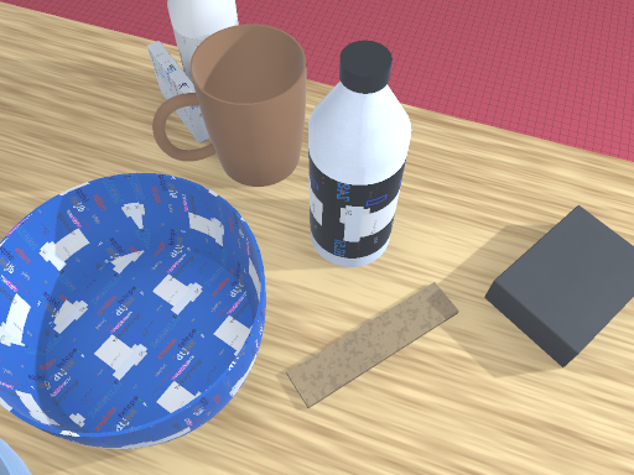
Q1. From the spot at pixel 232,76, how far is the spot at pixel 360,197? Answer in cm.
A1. 19

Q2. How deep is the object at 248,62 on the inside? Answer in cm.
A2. 11

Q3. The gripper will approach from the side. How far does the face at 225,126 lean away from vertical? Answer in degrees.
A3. 2

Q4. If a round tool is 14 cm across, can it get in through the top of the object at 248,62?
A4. nope

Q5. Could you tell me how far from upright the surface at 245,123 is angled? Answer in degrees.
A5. 1

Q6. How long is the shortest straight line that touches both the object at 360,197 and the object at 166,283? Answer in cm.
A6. 5

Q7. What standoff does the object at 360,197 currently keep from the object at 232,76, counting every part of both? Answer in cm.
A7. 4

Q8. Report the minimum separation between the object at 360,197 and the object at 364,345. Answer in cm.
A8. 4

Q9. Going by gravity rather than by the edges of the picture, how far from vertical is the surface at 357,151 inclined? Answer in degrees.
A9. 29

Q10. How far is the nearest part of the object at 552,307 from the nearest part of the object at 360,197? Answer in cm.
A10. 9

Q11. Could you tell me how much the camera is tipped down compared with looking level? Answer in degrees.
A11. 59

